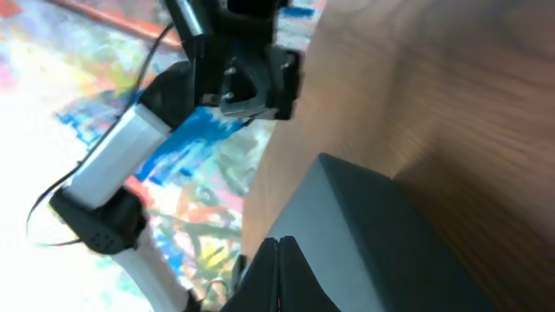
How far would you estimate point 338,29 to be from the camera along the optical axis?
626 mm

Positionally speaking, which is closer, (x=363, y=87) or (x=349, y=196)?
(x=349, y=196)

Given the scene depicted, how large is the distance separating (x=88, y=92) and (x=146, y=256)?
1.15 m

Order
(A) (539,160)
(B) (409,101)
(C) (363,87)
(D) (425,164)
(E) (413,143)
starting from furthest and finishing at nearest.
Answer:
(C) (363,87) → (B) (409,101) → (E) (413,143) → (D) (425,164) → (A) (539,160)

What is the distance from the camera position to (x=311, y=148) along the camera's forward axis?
0.55 metres

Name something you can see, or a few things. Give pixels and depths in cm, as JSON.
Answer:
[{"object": "container", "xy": [381, 234], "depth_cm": 17.6}]

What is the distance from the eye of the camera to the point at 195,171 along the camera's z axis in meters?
1.37

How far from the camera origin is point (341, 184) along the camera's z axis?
0.22 meters

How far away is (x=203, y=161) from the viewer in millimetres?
1365

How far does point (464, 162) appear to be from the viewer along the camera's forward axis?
0.678 feet

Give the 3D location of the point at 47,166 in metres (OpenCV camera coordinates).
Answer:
(-1.051, 0.056, 1.285)

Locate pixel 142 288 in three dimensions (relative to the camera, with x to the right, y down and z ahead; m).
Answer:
(-0.227, 0.230, 0.480)

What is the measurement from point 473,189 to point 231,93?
195 mm

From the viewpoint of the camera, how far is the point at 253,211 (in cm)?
89.3

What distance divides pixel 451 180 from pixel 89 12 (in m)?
1.55

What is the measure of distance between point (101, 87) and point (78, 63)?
0.464 ft

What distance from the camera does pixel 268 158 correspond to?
0.93 meters

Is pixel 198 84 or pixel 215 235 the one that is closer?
pixel 198 84
